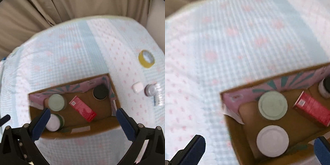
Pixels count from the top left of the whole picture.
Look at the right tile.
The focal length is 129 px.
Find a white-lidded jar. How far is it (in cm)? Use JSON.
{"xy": [272, 141], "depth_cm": 26.3}
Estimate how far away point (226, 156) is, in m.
0.300
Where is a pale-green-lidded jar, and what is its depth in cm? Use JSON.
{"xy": [272, 104], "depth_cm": 29.7}
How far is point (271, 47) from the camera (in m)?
0.378
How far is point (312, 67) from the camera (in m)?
0.265
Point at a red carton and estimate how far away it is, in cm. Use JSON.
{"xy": [313, 108], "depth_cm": 29.5}
